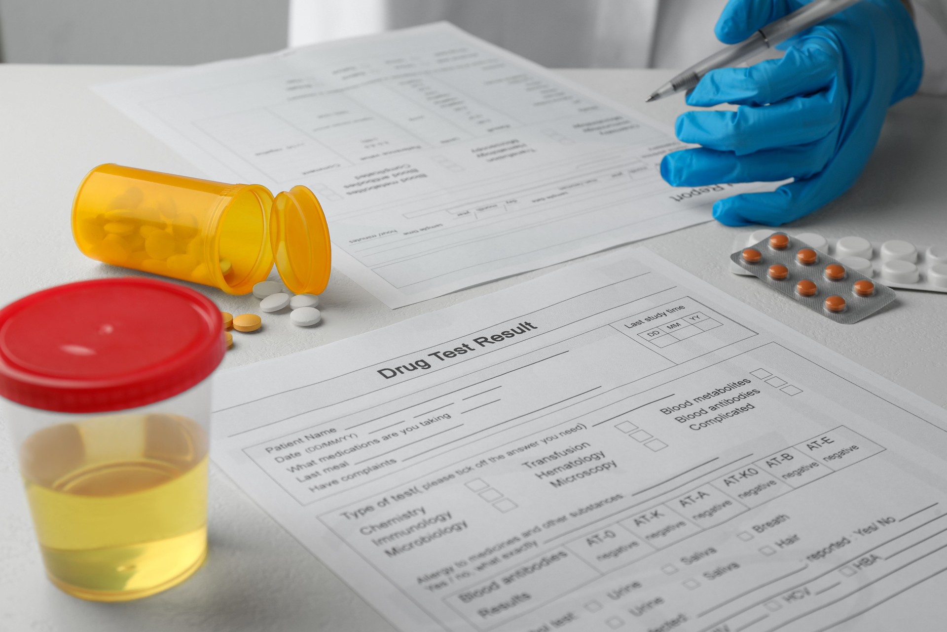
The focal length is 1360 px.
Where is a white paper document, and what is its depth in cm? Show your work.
Pixel: (428, 156)
Opposite edges: (96, 90), (755, 189)
Span in pixels = √((755 − 96)² + (189 − 90)²) = 666 px
True span ≈ 31.0 cm
Depth = focal length × true span / span in pixels = 1360 × 31.0 / 666 = 63.3 cm
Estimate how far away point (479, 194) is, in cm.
59.3
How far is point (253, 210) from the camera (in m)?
0.510
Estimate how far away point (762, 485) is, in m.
0.419
